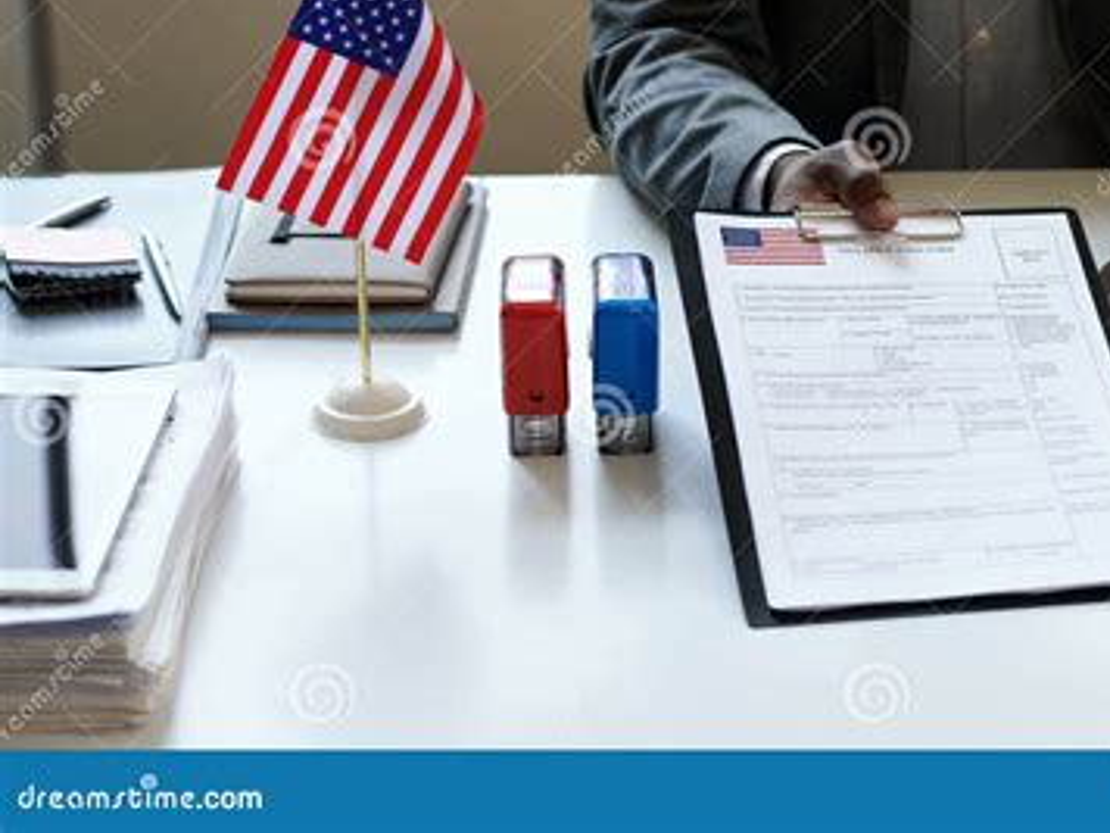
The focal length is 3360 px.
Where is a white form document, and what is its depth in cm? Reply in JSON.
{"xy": [927, 413], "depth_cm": 177.1}
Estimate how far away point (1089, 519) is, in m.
1.721
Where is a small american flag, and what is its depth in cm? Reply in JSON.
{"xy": [360, 101], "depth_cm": 180.8}
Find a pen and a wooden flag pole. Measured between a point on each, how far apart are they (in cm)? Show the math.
Pen: at (163, 276), depth ≈ 195.4 cm
Wooden flag pole: at (363, 394), depth ≈ 183.4 cm
Offset across the image ≈ 14.5 cm
Depth offset = 195.4 - 183.4 = 12.0 cm
Straight-line distance = sqrt(offset across the image^2 + depth offset^2) = sqrt(14.5^2 + 12.0^2) = 18.8 cm
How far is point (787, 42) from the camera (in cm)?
229.9
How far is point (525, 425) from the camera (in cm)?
180.0
